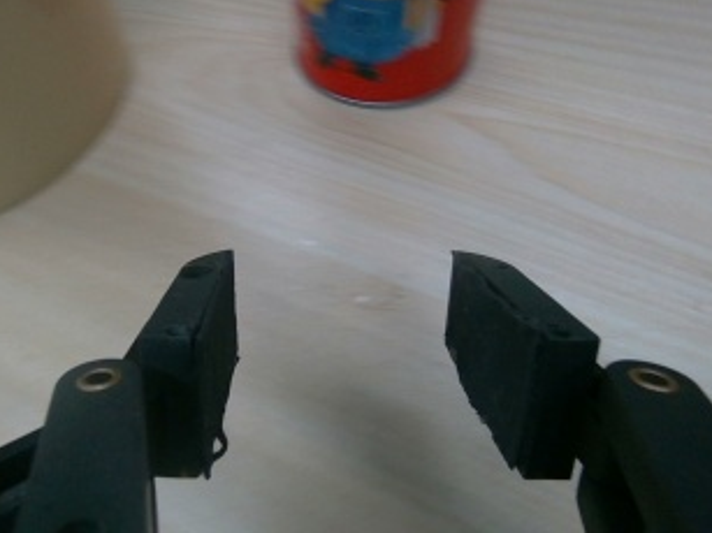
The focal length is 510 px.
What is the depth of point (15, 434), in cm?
13.1
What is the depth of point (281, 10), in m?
0.211
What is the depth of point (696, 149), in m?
0.157
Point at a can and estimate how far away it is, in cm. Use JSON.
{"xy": [386, 26], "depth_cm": 15.1}
